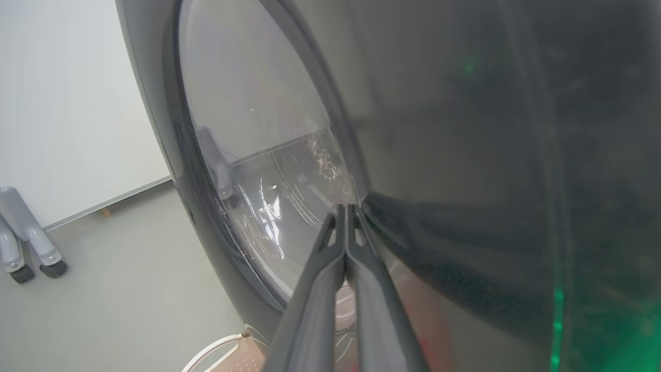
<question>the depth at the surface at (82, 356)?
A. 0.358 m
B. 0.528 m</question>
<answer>B</answer>
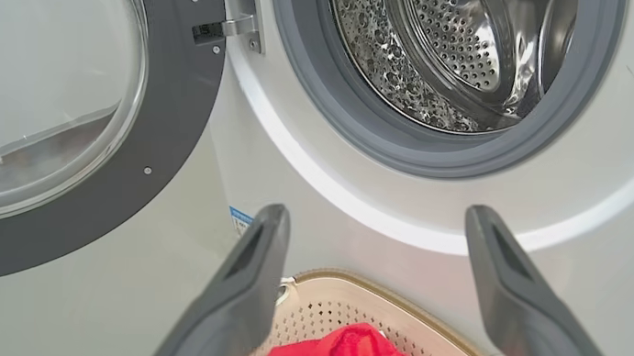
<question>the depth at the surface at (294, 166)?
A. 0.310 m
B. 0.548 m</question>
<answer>B</answer>
